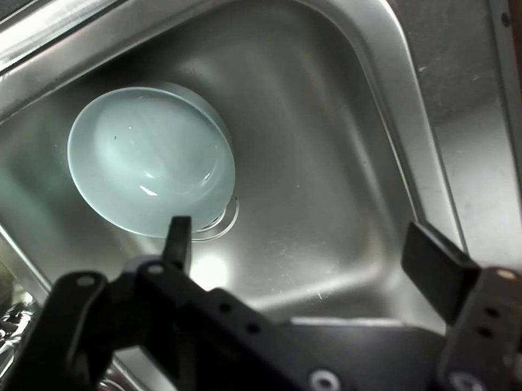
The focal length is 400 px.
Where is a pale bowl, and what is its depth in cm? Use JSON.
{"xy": [152, 163], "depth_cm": 47.7}
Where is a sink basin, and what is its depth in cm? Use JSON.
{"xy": [299, 157], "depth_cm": 45.9}
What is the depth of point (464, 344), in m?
0.079
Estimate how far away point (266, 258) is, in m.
0.536
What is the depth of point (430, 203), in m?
0.364
